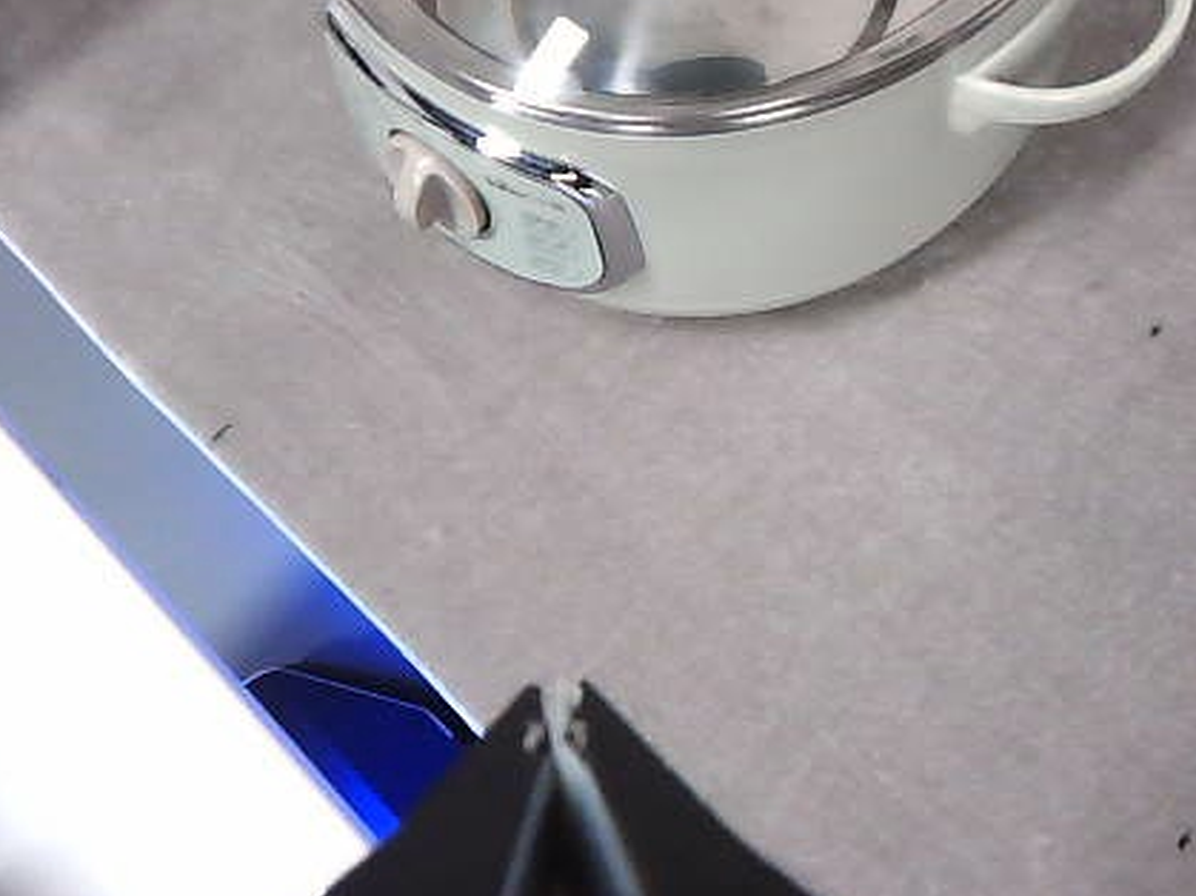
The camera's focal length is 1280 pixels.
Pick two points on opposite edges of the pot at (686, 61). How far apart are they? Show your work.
True size ≈ 23.3 cm
Opposite edges: (332, 51), (1171, 51)
Size in the image = 1171 − 332 = 839 px
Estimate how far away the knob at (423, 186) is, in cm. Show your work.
True size ≈ 3.8 cm
Opposite edges: (387, 150), (475, 238)
Size in the image = √((475 − 387)² + (238 − 150)²) = 124 px
Depth = focal length × true size / size in the image = 1280 × 3.8 / 124 = 39.2 cm
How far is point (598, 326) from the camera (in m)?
0.47
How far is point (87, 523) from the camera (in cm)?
47.2
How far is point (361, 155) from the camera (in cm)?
50.0
